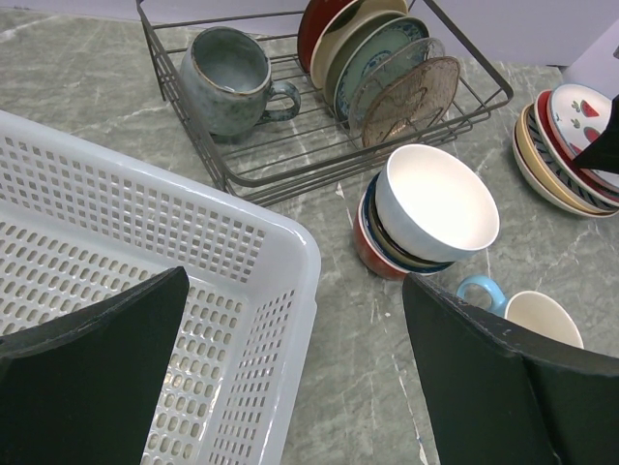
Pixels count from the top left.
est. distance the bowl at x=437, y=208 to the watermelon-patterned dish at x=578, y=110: 422 millimeters.
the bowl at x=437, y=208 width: 112 millimeters.
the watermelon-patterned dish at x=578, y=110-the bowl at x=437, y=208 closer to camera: The bowl.
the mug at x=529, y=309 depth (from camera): 367 millimeters.
